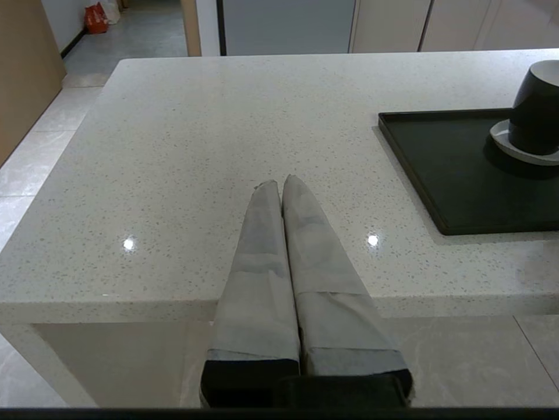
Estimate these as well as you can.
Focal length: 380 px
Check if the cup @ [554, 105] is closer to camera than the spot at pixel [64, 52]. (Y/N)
Y.
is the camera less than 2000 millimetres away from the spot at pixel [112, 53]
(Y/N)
N.
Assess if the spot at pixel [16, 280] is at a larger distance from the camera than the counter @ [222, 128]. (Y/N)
N.
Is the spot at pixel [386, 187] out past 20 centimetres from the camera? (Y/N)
Y.
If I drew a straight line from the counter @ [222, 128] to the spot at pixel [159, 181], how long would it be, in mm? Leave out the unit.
153
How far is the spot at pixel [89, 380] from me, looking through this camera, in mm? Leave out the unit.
455
